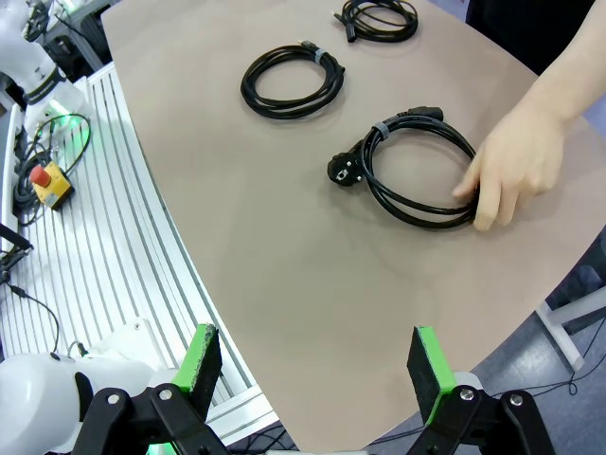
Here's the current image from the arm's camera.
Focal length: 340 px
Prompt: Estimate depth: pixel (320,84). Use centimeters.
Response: Approximately 46.1 cm

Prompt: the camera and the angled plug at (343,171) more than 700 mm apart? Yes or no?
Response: No

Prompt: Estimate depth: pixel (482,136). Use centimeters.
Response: Approximately 39.5 cm

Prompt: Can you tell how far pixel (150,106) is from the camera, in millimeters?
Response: Approximately 500 mm

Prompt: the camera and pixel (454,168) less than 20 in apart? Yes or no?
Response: Yes

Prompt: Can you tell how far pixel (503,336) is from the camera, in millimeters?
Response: Approximately 300 mm

